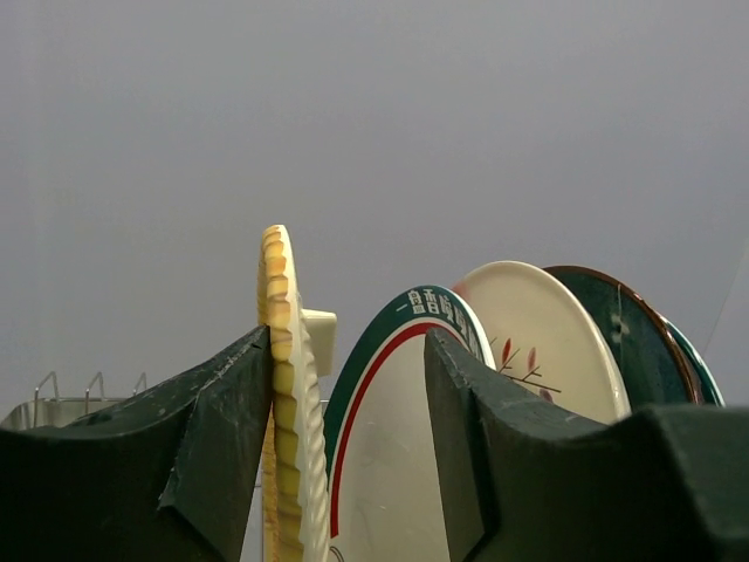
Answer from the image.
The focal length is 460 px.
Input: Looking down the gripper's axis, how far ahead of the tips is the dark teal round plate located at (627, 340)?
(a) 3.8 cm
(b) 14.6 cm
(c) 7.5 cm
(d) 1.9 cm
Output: (a) 3.8 cm
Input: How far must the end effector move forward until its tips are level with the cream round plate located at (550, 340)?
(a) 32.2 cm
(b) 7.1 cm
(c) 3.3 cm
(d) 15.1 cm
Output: (c) 3.3 cm
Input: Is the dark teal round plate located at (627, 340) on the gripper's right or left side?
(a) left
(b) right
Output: (b) right
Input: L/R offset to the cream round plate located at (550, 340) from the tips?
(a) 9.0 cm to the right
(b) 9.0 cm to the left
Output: (a) 9.0 cm to the right
